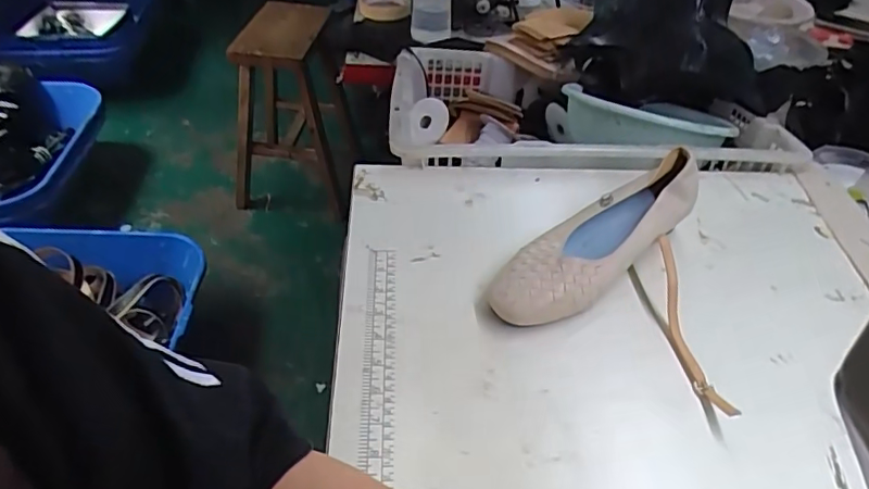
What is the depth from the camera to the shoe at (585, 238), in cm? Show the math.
Edges: (492, 311), (699, 177)
Physical span parallel to the image plane ≈ 22.2 cm
Apparent span = √((699 − 492)² + (311 − 177)²) = 247 px
Focal length ≈ 600 px
Depth = focal length × physical span ÷ apparent span = 600 × 22.2 ÷ 247 = 53.9 cm
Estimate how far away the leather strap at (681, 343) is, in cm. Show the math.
Edges: (658, 239), (731, 416)
Physical span parallel to the image plane ≈ 15.8 cm
Apparent span = √((731 − 658)² + (416 − 239)²) = 191 px
Depth = focal length × physical span ÷ apparent span = 600 × 15.8 ÷ 191 = 49.6 cm
